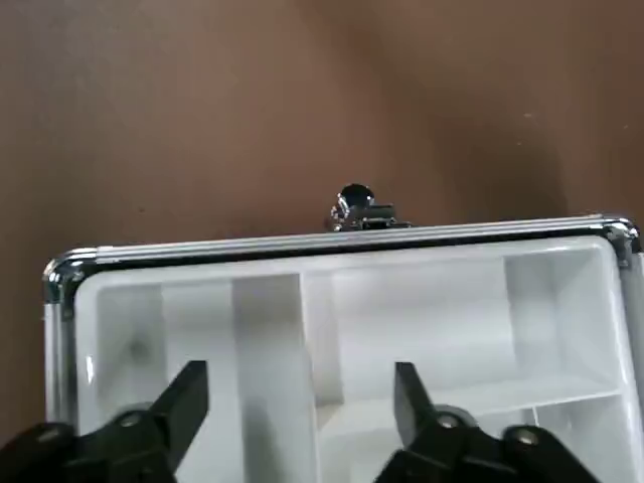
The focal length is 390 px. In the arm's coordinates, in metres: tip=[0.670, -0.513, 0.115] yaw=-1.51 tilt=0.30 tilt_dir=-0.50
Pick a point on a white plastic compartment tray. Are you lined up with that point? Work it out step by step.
White plastic compartment tray: at (510, 329)
Spot straight below the gripper: (297, 362)
Offset right in the image ≈ 0.110 m
Offset up in the image ≈ 0.013 m
Image right, in the arm's axes = (cos(yaw), sin(yaw)) = (cos(-1.51), sin(-1.51)) = (0.061, -0.998)
Image up, in the arm's axes = (-sin(yaw), cos(yaw)) = (0.998, 0.061)
Move = offset right · image right + offset up · image up = 0.110 · (0.061, -0.998) + 0.013 · (0.998, 0.061) = (0.020, -0.109) m
Target = tip + move = (0.670, -0.513) + (0.020, -0.109) = (0.690, -0.622) m
Distance to move = √(0.020² + (-0.109)²) = 0.111 m
Lined up (within 0.02 m)? 0.111 ≥ 0.02, so no
